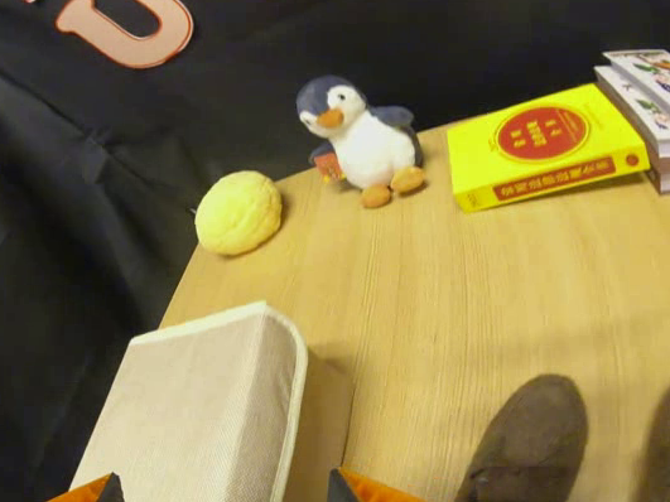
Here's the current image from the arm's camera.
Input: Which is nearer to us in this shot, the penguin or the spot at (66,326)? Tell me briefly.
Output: The penguin is closest.
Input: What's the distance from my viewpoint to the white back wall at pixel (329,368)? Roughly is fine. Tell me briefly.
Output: This photo doesn't show any white back wall.
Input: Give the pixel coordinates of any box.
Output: (206,447)
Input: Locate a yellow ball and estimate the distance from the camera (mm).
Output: (239,212), 700 millimetres
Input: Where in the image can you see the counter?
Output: (534,283)
